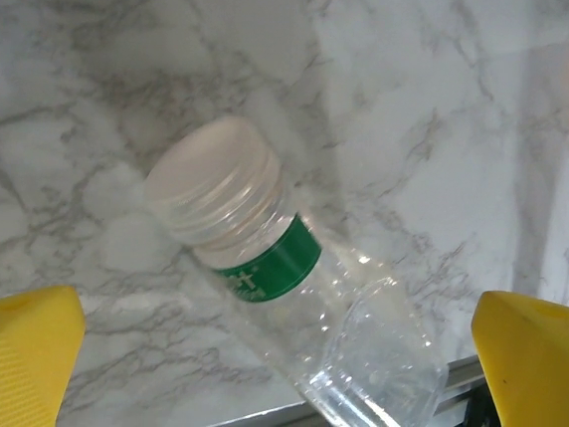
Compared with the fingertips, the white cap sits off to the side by 0.8 inches to the left.
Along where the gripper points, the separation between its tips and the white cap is 1.3 inches.
